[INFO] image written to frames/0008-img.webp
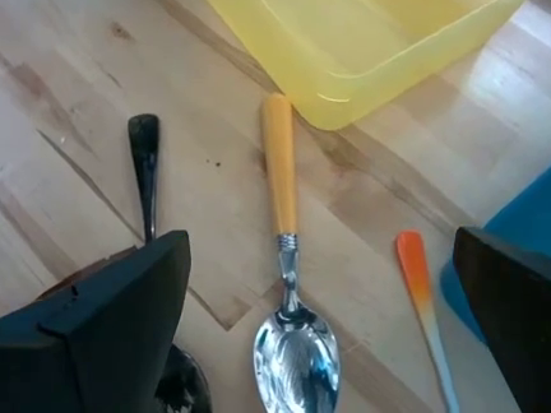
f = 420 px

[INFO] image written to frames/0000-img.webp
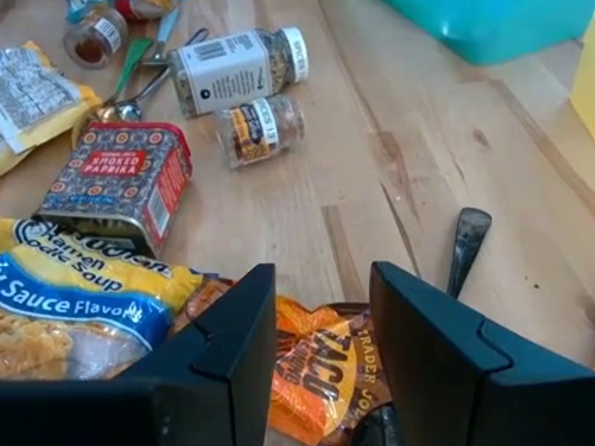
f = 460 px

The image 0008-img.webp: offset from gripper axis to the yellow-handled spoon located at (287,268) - Left 14 mm / down 66 mm
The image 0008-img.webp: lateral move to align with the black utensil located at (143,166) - Left 99 mm
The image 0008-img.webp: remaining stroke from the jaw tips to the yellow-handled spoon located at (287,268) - 97 mm
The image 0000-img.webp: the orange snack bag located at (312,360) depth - 215 mm
